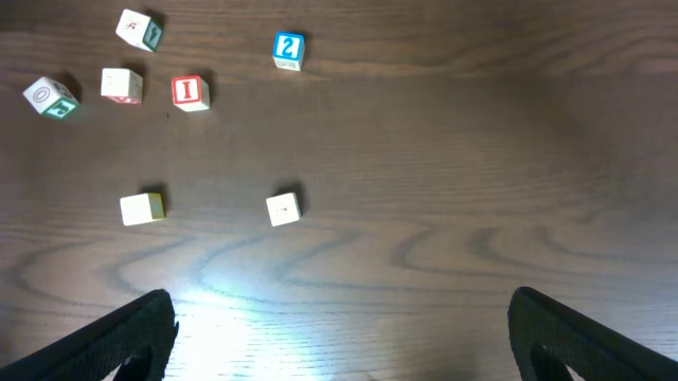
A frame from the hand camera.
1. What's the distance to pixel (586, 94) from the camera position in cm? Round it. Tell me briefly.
41 centimeters.
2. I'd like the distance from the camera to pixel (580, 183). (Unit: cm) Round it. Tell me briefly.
It's about 41 centimeters away.
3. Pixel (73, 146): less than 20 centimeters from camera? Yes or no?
no
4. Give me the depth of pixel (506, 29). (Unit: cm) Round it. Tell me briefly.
I'd estimate 41 centimeters.
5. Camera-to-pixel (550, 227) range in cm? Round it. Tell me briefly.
The camera is 40 centimeters from pixel (550, 227).
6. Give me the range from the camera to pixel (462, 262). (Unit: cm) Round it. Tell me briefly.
Looks like 40 centimeters.
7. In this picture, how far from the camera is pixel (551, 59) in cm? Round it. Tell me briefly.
Estimated at 41 centimeters.
